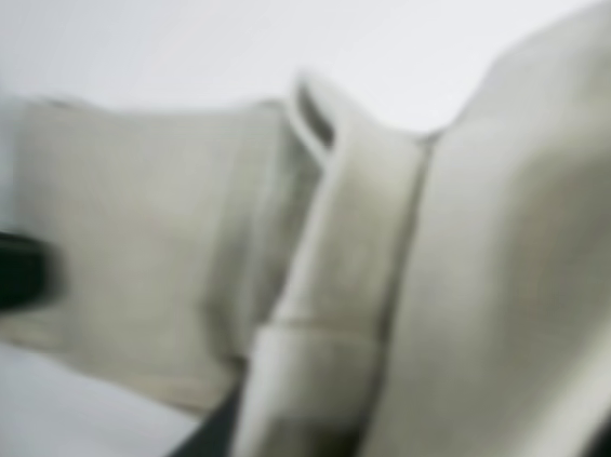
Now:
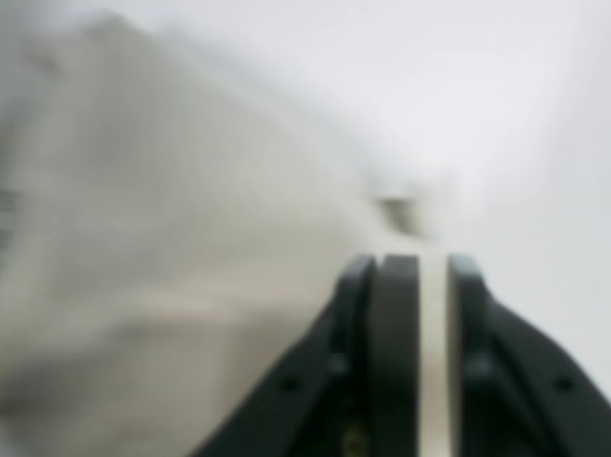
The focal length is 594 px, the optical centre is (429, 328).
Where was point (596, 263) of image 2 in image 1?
[399, 67]
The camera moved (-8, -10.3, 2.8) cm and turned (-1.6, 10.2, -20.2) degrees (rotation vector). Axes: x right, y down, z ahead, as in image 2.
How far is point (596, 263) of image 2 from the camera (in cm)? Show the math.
Same point in image 1: (399, 67)
Lens distortion: small
Corrected for the turn = (399, 67) rotated by (1.6, -10.2, 20.2) degrees = (391, 31)
Disparity in y = 31 - 263 = -232 px
Pixels from centre = 31 - 328 = -297 px
Depth = (focal length × move down - pixels from centre × move ahead) / disparity = (594 × (-10.3) - (-297) × 2.8) / (-232) = (-6118.2 - (-831.6)) / (-232) = -5286.6 / (-232) = 22.8 cm
